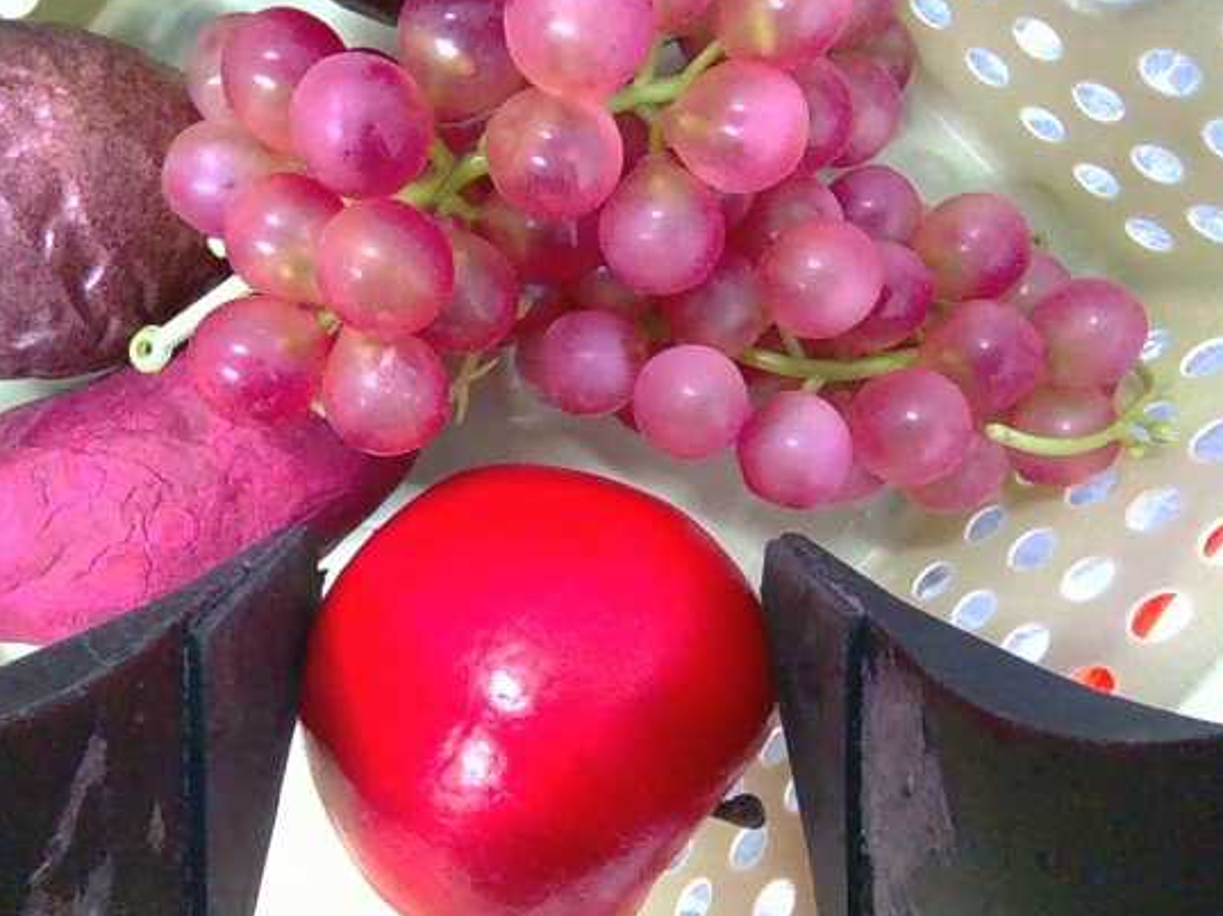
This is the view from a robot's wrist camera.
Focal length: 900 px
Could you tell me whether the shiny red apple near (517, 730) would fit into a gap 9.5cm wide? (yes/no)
Yes
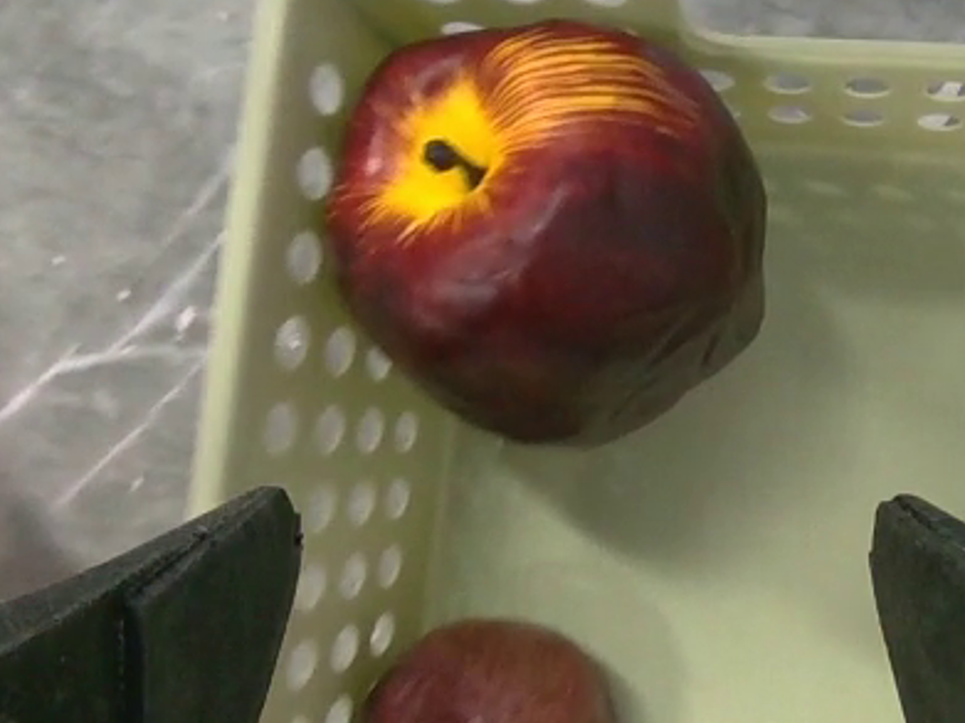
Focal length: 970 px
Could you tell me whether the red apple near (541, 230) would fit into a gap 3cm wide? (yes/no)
No
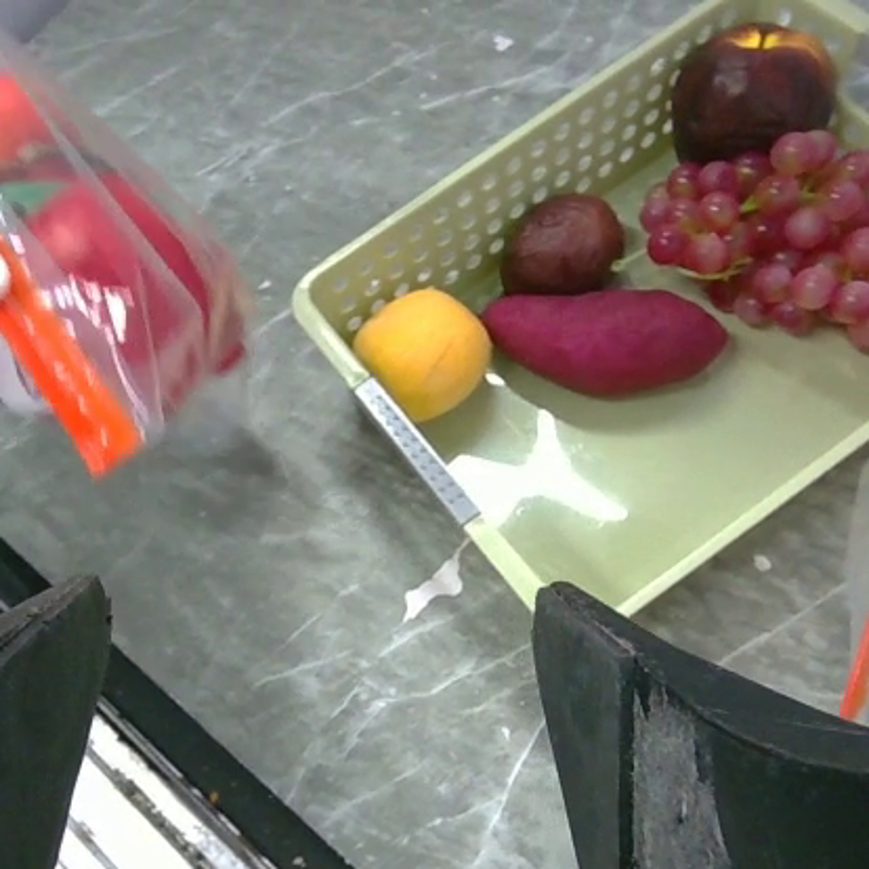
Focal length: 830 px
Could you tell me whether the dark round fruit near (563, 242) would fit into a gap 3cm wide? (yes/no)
No
